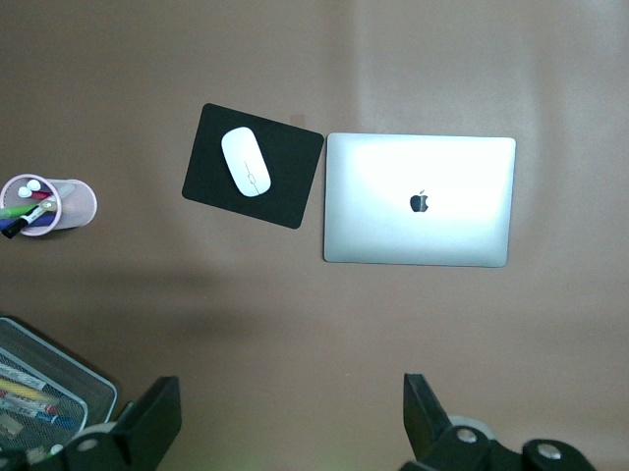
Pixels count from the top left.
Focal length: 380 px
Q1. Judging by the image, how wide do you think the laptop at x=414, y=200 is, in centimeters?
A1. 21.0 centimeters

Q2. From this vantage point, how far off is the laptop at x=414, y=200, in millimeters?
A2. 623 millimeters

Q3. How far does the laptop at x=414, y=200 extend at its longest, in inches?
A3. 11.9 inches

